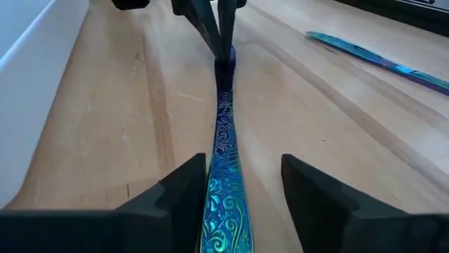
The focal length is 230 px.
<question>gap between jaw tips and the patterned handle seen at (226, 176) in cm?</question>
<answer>Around 1.9 cm.</answer>
